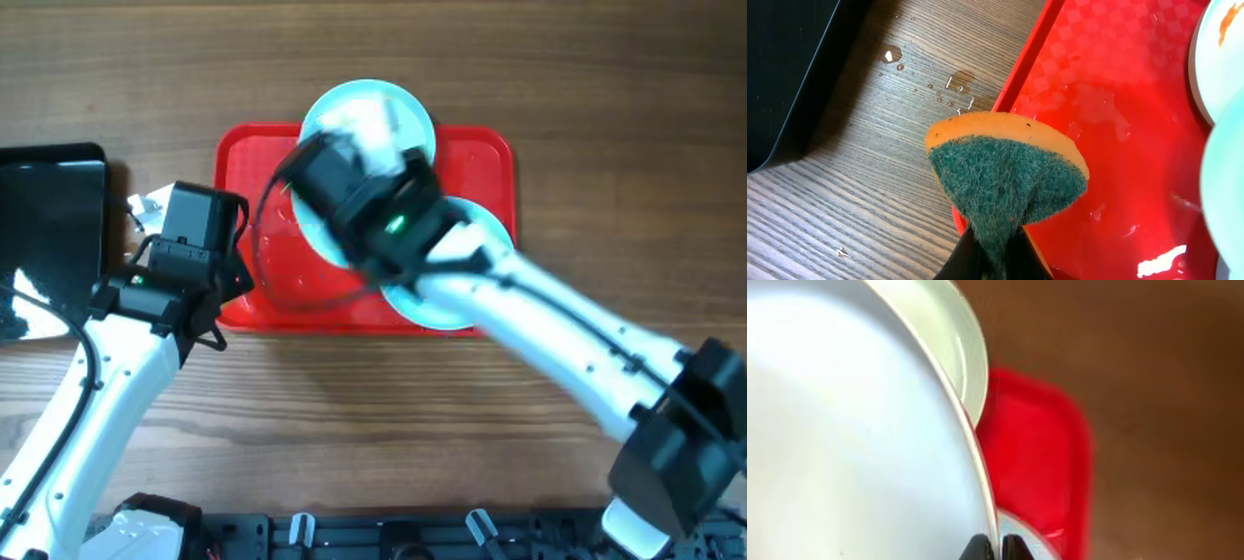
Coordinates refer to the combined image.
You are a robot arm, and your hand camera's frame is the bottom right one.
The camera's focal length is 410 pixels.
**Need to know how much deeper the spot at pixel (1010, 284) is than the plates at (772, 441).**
The distance from the camera to the spot at pixel (1010, 284) exceeds that to the plates at (772, 441) by 24.5 cm.

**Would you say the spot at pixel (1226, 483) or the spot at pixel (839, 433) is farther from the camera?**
Seen from the camera, of the spot at pixel (1226, 483) and the spot at pixel (839, 433) the further one is the spot at pixel (1226, 483).

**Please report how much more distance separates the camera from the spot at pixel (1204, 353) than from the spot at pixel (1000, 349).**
The spot at pixel (1204, 353) is more remote from the camera than the spot at pixel (1000, 349) by 11.6 cm.

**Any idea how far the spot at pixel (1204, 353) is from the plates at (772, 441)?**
The direct distance between the spot at pixel (1204, 353) and the plates at (772, 441) works out to 47.2 cm.

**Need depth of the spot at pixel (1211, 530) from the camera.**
The spot at pixel (1211, 530) sits 39.9 cm from the camera.

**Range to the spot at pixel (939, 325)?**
The image puts the spot at pixel (939, 325) at a depth of 31.0 cm.

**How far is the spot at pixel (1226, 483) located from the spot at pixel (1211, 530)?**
The straight-line distance between the spot at pixel (1226, 483) and the spot at pixel (1211, 530) is 6.0 cm.

